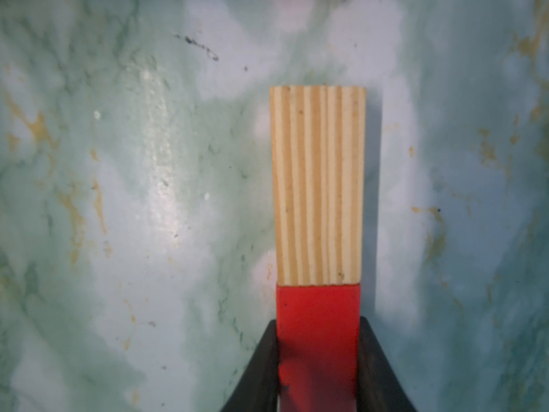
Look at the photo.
<question>Depth of the striped wood block at [317, 185] from the viewer?</question>
<answer>About 7.1 cm.</answer>
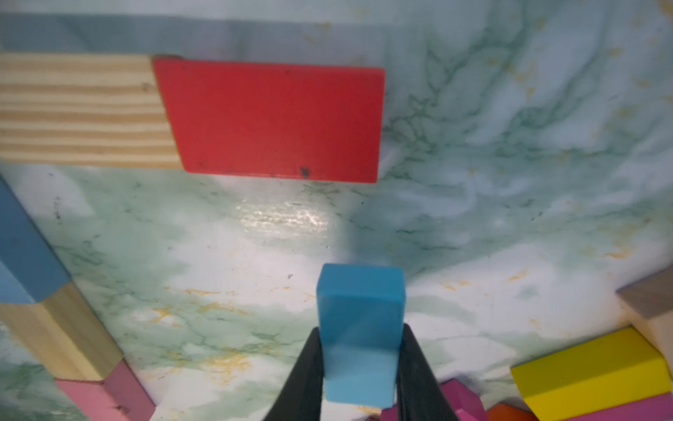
<question>Depth of the surface at [74, 194] from the viewer?</question>
<answer>About 9.7 cm.</answer>
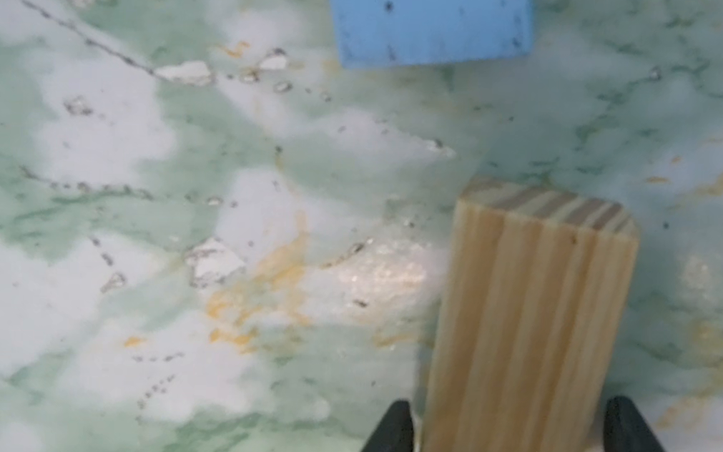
<question>Depth of the surface at [415, 373] from the viewer?</question>
<answer>About 10.5 cm.</answer>
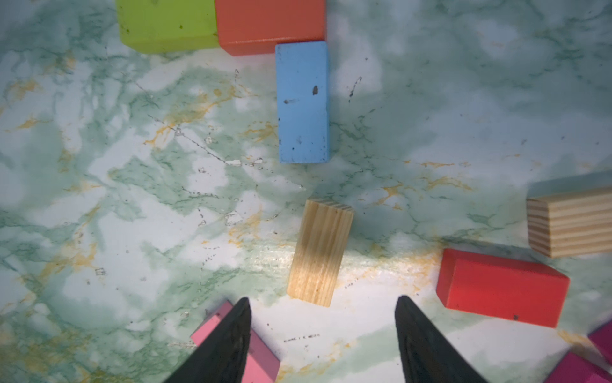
<question>Depth of the striped wood block at [569, 226] from the viewer?</question>
<answer>About 11.4 cm.</answer>
